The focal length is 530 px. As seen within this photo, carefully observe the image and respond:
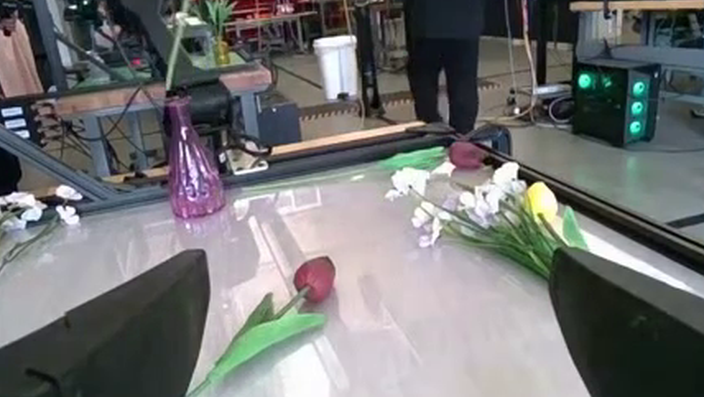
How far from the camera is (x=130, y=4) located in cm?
73.7

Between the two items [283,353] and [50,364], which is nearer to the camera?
[50,364]

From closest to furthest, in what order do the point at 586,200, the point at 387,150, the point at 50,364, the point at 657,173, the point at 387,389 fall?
the point at 50,364 < the point at 387,389 < the point at 586,200 < the point at 387,150 < the point at 657,173

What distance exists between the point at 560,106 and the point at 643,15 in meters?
0.86

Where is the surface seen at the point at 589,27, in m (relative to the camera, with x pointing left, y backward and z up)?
(-1.697, -3.869, 1.227)

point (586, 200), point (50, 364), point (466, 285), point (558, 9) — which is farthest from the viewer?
point (558, 9)

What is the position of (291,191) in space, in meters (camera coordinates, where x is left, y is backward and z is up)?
(0.082, -0.720, 0.009)

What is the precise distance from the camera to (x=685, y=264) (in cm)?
45.5

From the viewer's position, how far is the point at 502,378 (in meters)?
0.35

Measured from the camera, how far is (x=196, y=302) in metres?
0.10

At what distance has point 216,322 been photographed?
439 mm

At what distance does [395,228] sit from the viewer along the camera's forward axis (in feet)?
1.91

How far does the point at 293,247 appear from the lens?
559 mm

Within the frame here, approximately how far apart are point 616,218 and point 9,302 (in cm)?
59.6

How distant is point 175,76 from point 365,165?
299 millimetres

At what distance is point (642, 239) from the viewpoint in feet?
1.63

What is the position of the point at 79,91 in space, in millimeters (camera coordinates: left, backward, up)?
(1148, -2166, 450)

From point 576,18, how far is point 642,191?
6.106 feet

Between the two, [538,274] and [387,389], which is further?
[538,274]

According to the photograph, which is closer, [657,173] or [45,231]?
[45,231]

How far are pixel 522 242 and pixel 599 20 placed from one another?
12.761 ft

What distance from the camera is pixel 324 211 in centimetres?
64.6

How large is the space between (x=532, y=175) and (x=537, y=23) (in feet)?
13.37
